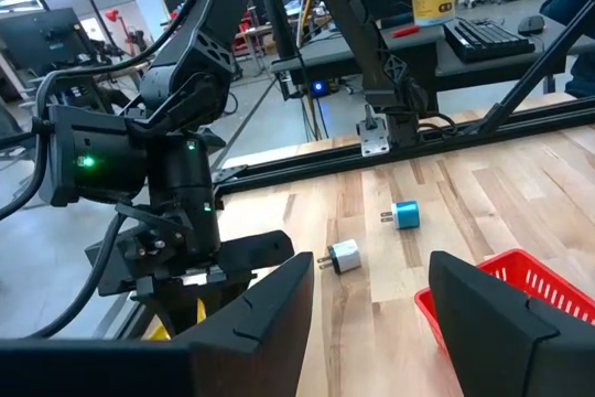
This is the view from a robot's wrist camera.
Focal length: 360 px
(1) Must the end effector translate rightward to align with the red tray located at (520, 270)?
a) No
b) Yes
Solution: b
(2) Along the gripper frame's vertical axis, how far is the red tray located at (520, 270) from where the gripper points?
a) down 4.4 inches
b) up 4.4 inches
Solution: a
(3) What is the distance between the camera and the red tray located at (520, 270)?
a) 12.5 inches
b) 8.6 inches
c) 18.2 inches
d) 26.5 inches
Solution: a
